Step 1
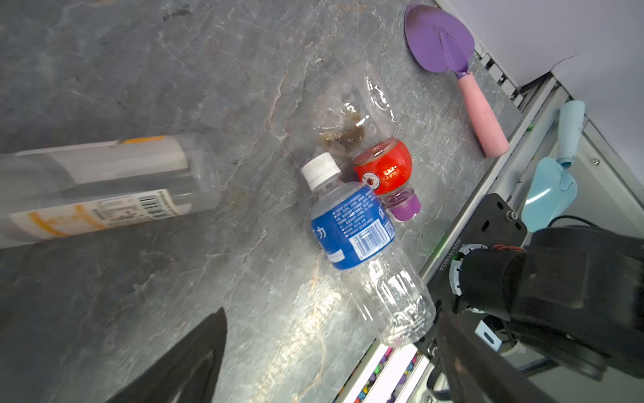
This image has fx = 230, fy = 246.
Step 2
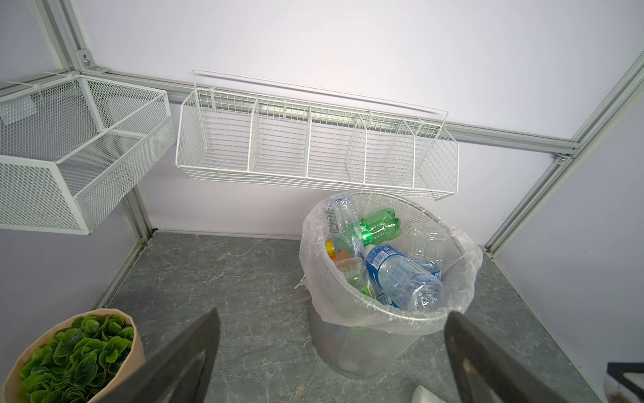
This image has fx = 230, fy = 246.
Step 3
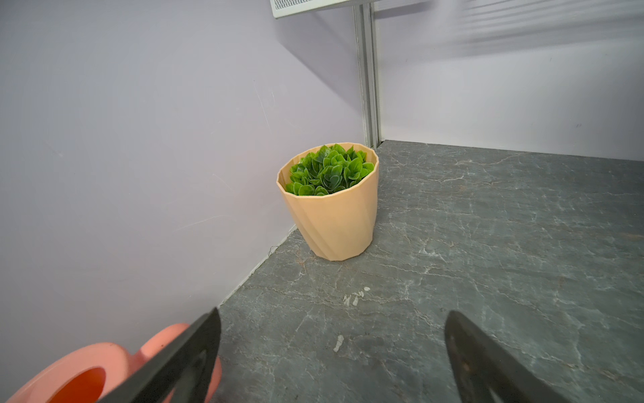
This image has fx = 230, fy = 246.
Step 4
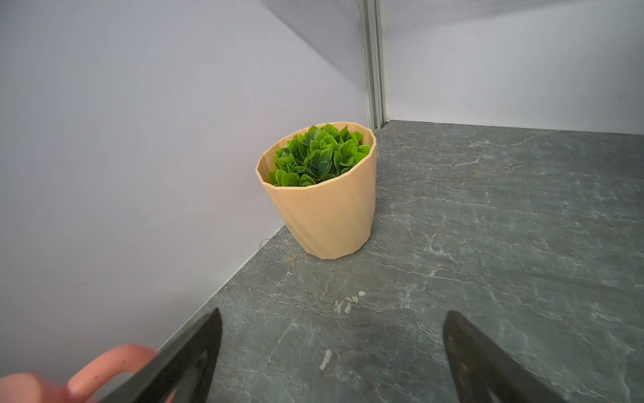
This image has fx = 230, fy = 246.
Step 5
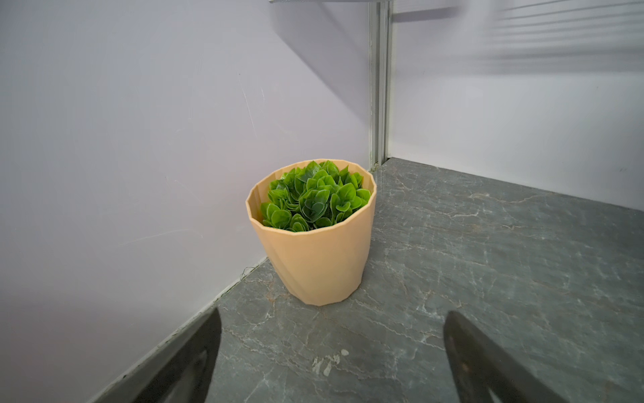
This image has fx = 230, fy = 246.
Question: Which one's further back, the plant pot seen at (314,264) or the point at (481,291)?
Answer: point at (481,291)

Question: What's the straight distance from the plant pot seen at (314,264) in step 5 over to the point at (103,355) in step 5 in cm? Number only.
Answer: 26.6

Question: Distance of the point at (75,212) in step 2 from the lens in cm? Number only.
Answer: 27.3

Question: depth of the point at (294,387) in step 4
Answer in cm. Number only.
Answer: 20.2

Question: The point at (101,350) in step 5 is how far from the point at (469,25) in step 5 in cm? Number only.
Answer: 66.9

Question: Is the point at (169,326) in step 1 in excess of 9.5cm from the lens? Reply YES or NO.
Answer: YES

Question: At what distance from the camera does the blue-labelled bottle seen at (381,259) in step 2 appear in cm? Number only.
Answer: 36.7

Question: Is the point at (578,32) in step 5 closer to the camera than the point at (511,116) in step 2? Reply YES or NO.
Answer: YES

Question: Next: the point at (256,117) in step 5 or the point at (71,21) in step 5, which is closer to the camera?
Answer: point at (71,21) in step 5

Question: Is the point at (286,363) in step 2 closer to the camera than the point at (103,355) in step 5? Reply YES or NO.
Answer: NO

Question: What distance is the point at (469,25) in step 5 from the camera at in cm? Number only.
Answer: 38.3

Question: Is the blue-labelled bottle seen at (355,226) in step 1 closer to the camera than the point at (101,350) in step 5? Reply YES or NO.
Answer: YES

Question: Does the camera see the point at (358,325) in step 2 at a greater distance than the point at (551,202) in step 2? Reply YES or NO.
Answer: NO

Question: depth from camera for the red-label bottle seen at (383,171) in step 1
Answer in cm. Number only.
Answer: 20.1

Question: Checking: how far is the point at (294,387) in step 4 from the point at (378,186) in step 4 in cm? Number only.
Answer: 27.9

